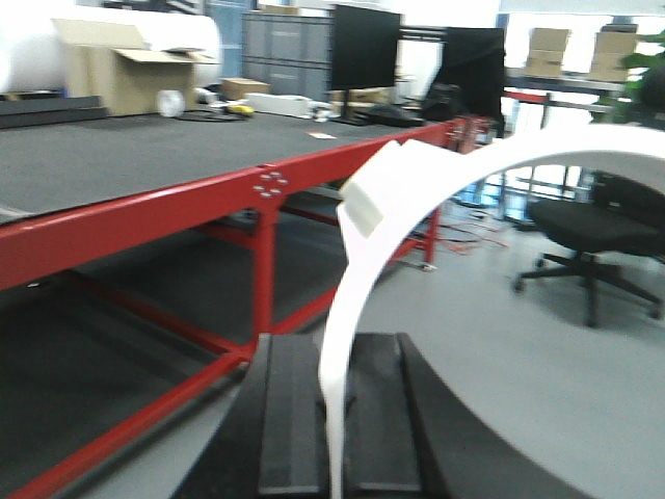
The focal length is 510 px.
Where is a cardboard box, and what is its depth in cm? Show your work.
Location: (234, 87)
Endpoints: (221, 88), (269, 88)
Span in pixels = 269 − 221 = 48 px
True span ≈ 24.2 cm
Distance = focal length × true span ÷ span in pixels = 510 × 24.2 ÷ 48 = 257.1 cm
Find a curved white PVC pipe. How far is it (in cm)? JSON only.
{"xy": [368, 207], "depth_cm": 13.6}
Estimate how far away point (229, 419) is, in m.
0.087
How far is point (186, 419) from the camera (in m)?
1.498
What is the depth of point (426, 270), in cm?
260.6
